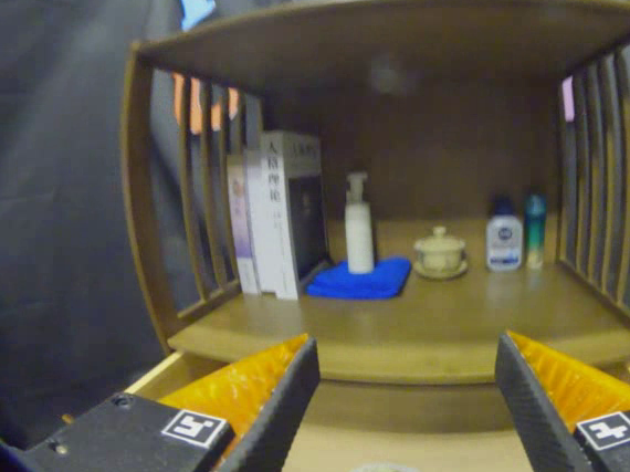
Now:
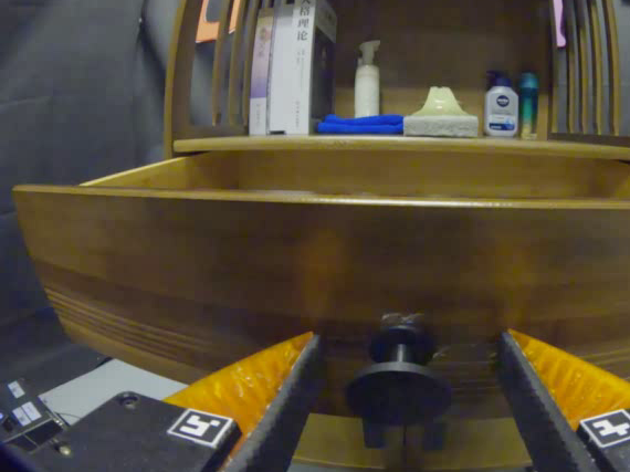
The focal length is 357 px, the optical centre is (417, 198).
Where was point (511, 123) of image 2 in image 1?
[514, 256]
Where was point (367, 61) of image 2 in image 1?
[356, 197]
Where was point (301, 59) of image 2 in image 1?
[277, 222]
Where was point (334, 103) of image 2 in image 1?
[328, 242]
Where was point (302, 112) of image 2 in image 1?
[288, 278]
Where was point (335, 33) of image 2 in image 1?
[319, 165]
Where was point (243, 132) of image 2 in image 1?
[236, 294]
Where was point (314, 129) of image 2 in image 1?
[303, 294]
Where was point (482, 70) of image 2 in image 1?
[484, 193]
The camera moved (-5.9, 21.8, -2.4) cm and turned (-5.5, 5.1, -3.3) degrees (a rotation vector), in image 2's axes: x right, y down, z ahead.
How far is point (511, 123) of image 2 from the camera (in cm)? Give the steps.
Same point in image 1: (514, 256)
Lens distortion: too large to triangulate
Depth: about 62.4 cm
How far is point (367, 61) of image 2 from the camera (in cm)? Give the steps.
Same point in image 1: (356, 197)
Lens distortion: too large to triangulate
Depth: about 60.2 cm
